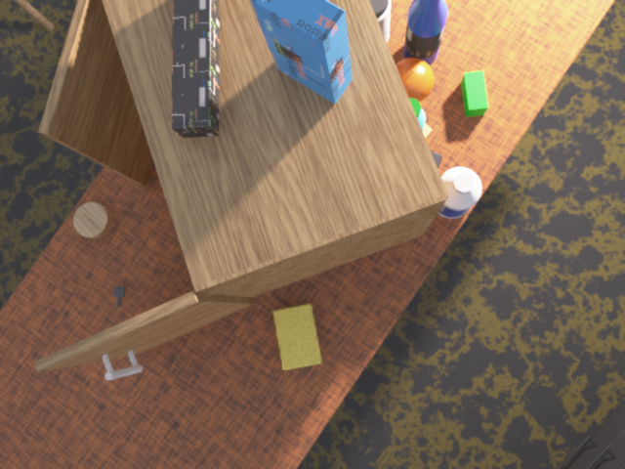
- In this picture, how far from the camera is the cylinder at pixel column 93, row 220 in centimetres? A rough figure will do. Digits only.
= 102
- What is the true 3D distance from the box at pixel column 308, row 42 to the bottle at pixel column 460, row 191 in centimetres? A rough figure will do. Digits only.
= 38
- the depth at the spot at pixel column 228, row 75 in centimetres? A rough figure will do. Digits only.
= 70
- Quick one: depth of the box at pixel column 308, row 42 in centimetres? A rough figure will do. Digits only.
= 55
